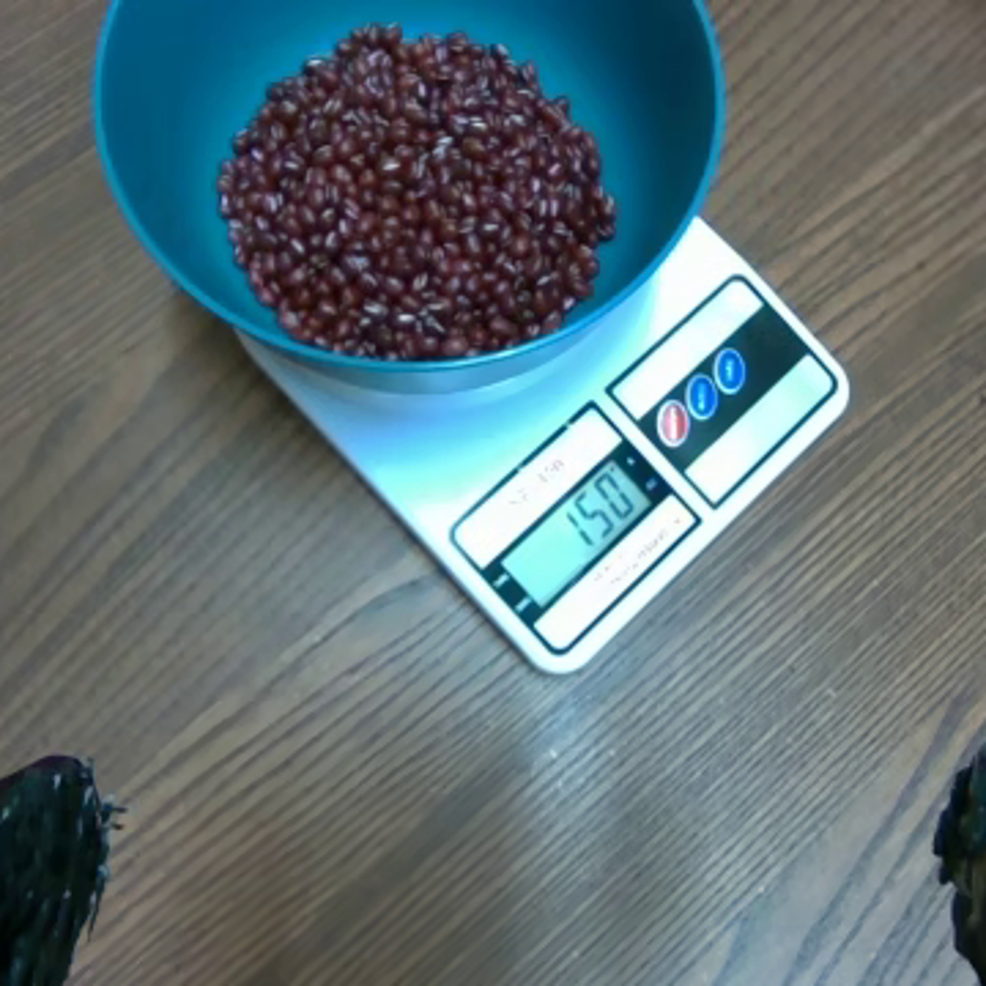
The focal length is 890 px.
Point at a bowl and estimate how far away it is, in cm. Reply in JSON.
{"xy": [195, 53], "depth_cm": 26.5}
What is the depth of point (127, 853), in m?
0.277
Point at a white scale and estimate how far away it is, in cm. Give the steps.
Location: (568, 477)
Edge pixels: (400, 515), (711, 230)
Span in the image = sqrt((711 - 400)^2 + (515 - 230)^2) = 422 px
Actual span ≈ 15.0 cm
Distance from the camera = focal length * actual span / span in the image = 890 * 15.0 / 422 = 31.6 cm
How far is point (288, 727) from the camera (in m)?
0.290
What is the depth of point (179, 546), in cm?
30.2
